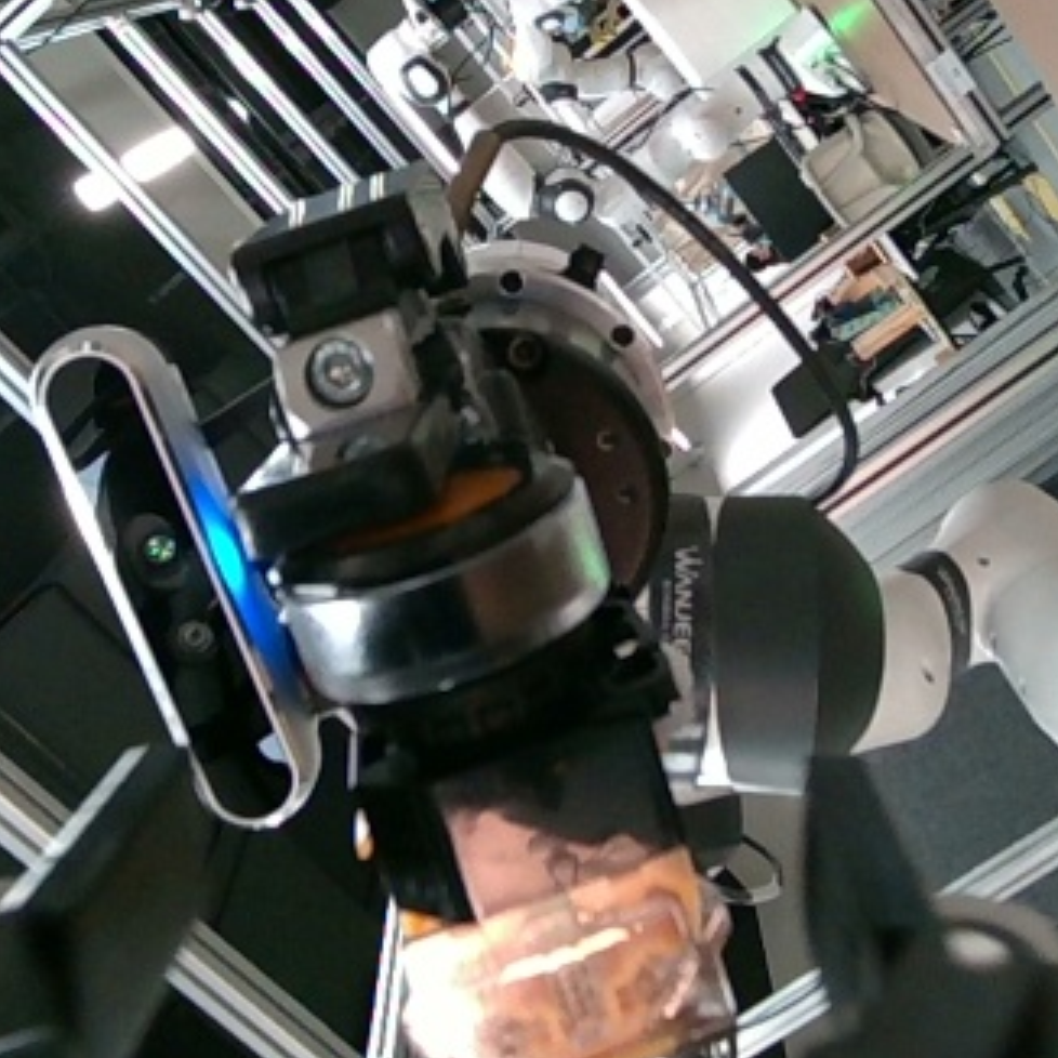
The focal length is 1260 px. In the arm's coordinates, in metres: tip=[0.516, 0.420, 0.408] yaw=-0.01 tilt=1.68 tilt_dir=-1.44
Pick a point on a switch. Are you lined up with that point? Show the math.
Switch: pixel (559, 942)
Where the gripper would land if it went straight down: right of the image
Gap right in the image: about 0.066 m (as if seen from straight overhead; perspective puts the point's pixel left of the landing spot)
Gap up in the image: about -0.065 m
Image right, in the arm's axes = (cos(yaw), sin(yaw)) = (cos(-0.01), sin(-0.01)) = (1.000, -0.010)
Image up, in the arm's axes = (-sin(yaw), cos(yaw)) = (0.010, 1.000)
Move = gap right * image right + gap up * image up = 0.066 * (1.000, -0.010) + (-0.065) * (0.010, 1.000) = (0.065, -0.066) m
Goal = tip + move = (0.516, 0.420) + (0.065, -0.066) = (0.581, 0.354) m
Length of the move = sqrt(0.065^2 + (-0.066)^2) = 0.093 m
Lined up (within 0.02 m)? 0.093 >= 0.02, so no
